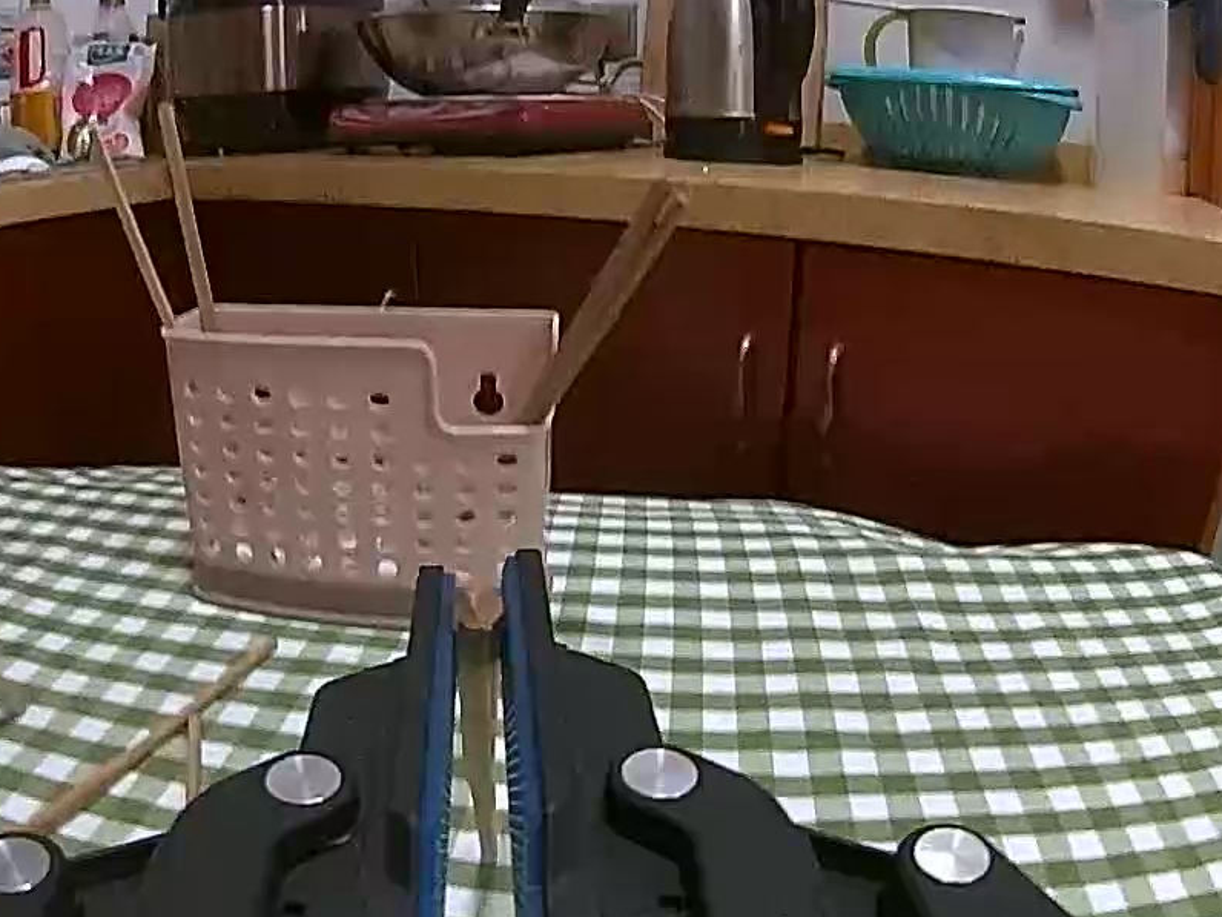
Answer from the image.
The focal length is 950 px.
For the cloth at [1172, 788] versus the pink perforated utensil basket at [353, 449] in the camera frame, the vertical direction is down.
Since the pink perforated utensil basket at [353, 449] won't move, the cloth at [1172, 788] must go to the left in the image to meet it.
